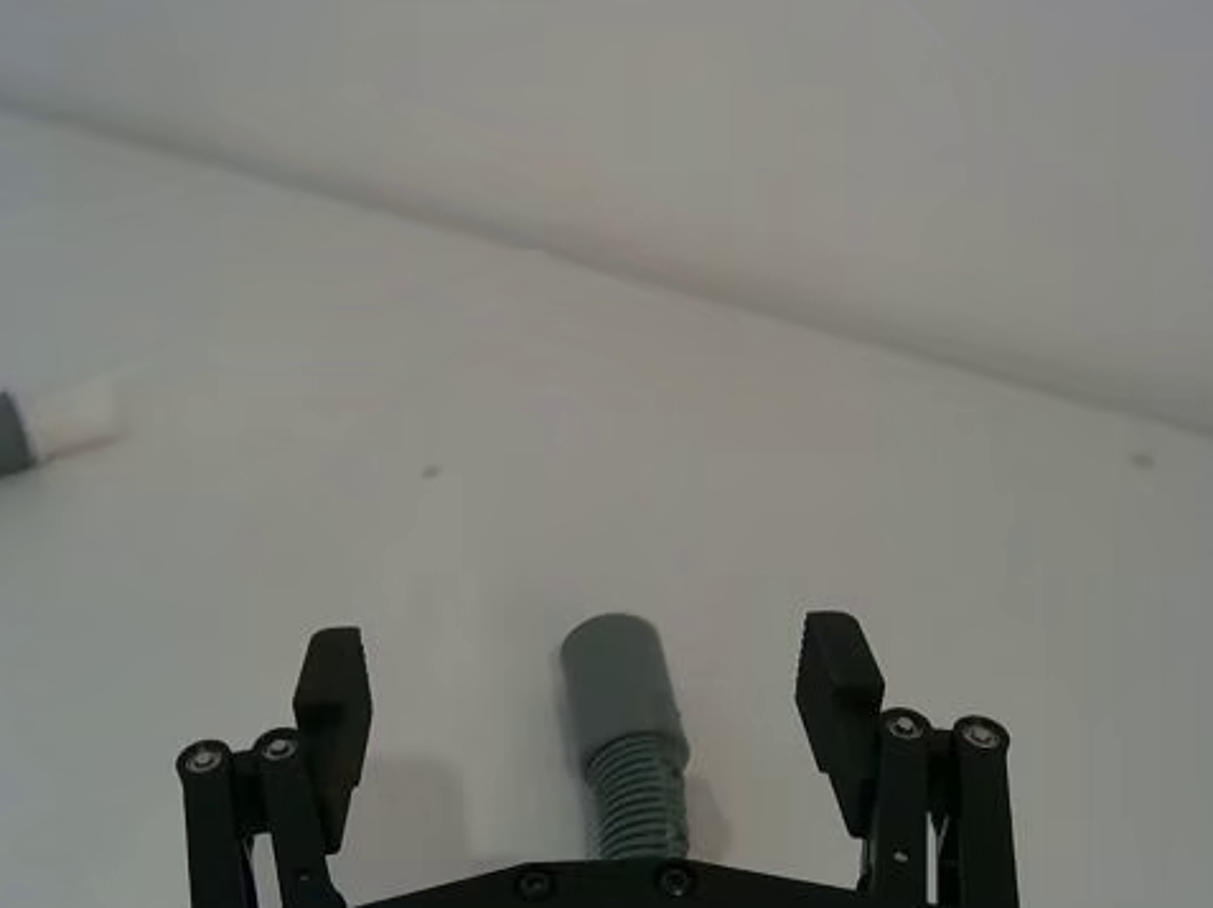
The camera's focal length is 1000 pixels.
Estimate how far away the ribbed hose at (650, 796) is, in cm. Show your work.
Real size ≈ 2.0 cm
Opposite edges: (597, 802), (682, 793)
Size in pixels = √((682 - 597)² + (802 - 793)²) = 85 px
Distance from the camera = focal length × real size / size in pixels = 1000 × 2.0 / 85 = 23.5 cm
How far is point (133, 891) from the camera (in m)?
0.229
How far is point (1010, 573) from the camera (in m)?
0.326
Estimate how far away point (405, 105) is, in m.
0.424
